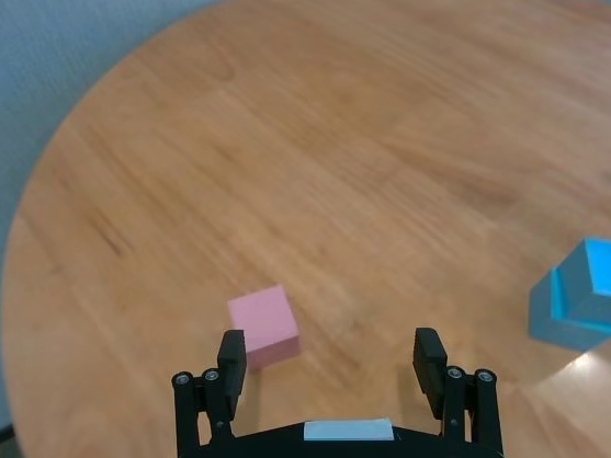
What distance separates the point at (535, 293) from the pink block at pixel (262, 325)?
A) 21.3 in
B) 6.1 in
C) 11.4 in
B)
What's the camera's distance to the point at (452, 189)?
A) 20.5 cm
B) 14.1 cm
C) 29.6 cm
C)
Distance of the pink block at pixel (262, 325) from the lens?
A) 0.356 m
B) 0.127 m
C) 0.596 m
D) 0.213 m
D)
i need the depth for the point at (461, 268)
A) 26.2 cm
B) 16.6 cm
A)
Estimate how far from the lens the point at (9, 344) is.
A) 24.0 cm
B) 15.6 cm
A)
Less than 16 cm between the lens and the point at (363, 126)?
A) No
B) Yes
A)
